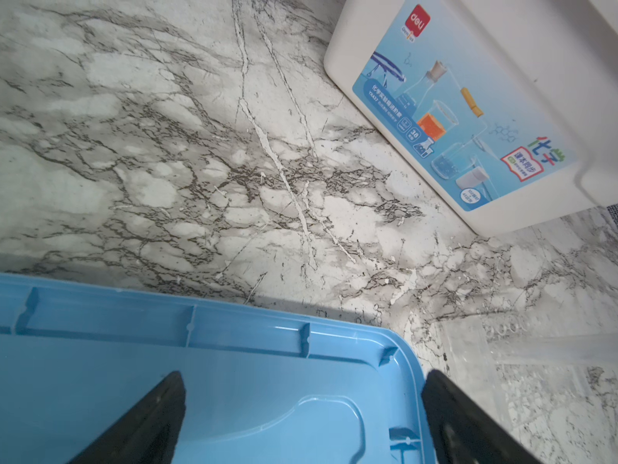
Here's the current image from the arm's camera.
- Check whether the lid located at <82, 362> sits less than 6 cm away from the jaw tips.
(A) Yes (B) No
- B
